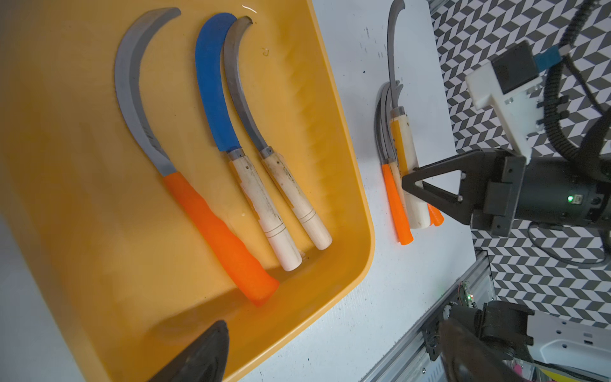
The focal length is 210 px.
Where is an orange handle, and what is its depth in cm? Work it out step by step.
Position in the image: (255, 283)
Edges: (163, 179), (269, 297)
Span in pixels = √((269 − 163)² + (297 − 179)²) = 159 px
True span ≈ 14.7 cm
Distance = focal length × true span / span in pixels = 210 × 14.7 / 159 = 19.4 cm
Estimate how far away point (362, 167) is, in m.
0.368
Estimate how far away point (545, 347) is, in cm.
30.7
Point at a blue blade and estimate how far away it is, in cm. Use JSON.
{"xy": [208, 45], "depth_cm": 22.1}
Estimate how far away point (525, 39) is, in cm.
49.8
